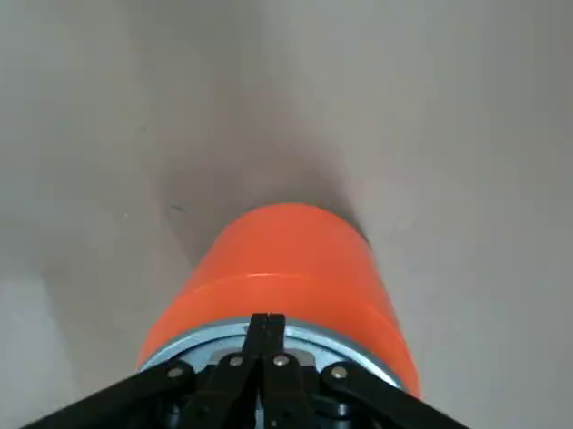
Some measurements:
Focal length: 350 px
<question>depth check: the orange wall @ (288,259) vs the spot at (306,53), which is farther
Format: JSON</question>
<answer>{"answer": "spot at (306,53)"}</answer>
<question>Looking at this photo, what's the depth of the spot at (172,92)? [centimeters] Format: JSON</question>
<answer>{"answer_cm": 31.9}</answer>
<question>Distance between the spot at (172,92) and the spot at (292,407) please
[centimeters] Format: JSON</question>
<answer>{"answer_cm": 30.3}</answer>
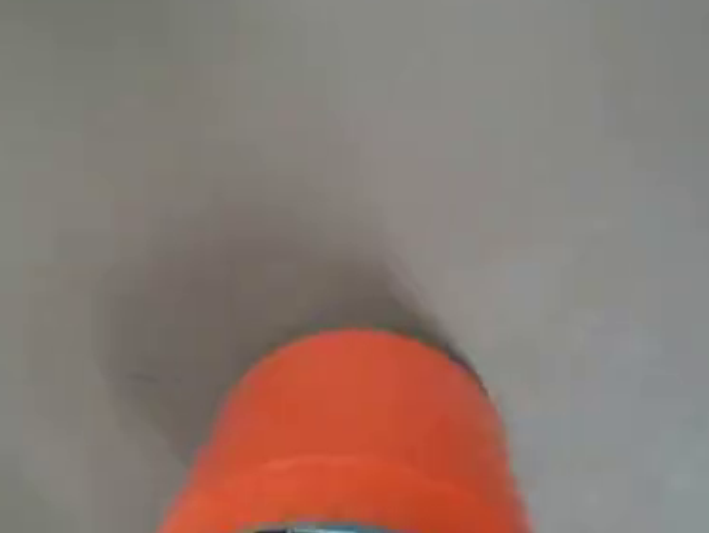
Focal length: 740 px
<question>depth check: the spot at (103,389) vs the spot at (339,389), which is farther
Format: JSON</question>
<answer>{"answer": "spot at (103,389)"}</answer>
<question>Looking at this photo, what's the depth of the spot at (603,467)? [centimeters] Format: JSON</question>
<answer>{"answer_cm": 43.1}</answer>
<question>Distance between the spot at (521,6) and the spot at (204,149) please
[centimeters] Format: JSON</question>
<answer>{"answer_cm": 17.8}</answer>
